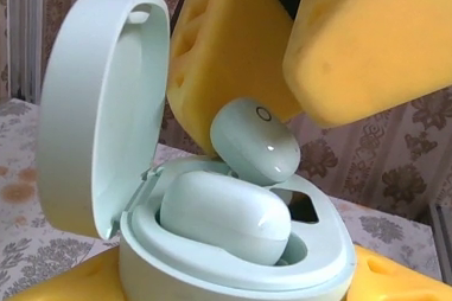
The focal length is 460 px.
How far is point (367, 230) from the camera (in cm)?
63.3
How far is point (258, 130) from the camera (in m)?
0.089
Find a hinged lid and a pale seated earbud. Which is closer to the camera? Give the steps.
Hinged lid: pixel (101, 44), depth ≈ 5.9 cm
Pale seated earbud: pixel (252, 140), depth ≈ 8.7 cm
Depths: 5.9 < 8.7
Answer: hinged lid
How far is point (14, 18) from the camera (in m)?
0.783
